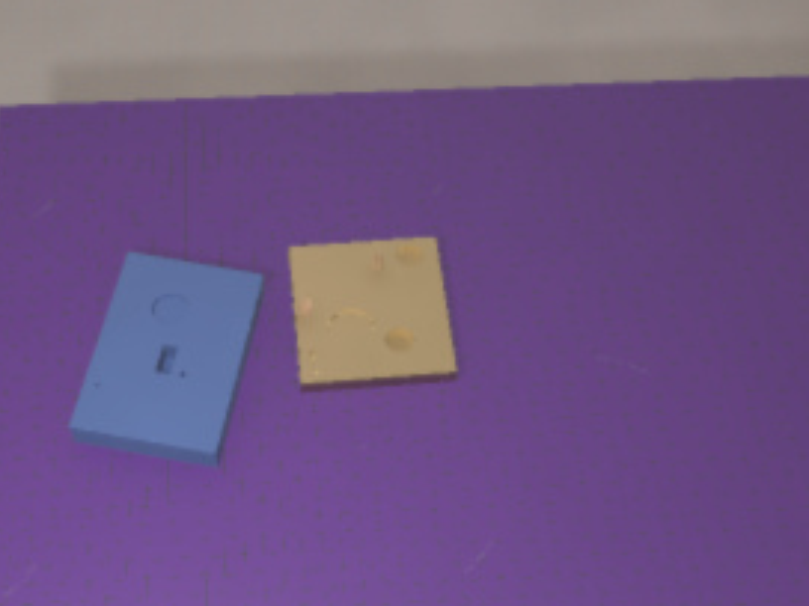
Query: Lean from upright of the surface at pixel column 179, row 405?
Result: 90 degrees
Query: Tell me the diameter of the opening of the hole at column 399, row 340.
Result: 2.6 centimeters
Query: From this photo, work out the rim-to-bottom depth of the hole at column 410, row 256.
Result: 1.1 centimeters
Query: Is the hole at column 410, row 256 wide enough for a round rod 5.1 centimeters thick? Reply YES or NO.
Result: NO
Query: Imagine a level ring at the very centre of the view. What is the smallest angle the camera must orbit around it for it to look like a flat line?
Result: 58 degrees
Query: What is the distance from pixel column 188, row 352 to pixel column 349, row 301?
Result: 15.2 centimeters
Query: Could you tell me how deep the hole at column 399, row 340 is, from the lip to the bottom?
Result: 1.5 centimeters
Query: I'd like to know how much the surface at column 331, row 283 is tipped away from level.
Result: 0 degrees
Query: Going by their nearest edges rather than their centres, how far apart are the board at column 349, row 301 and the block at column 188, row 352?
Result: 2.5 centimeters
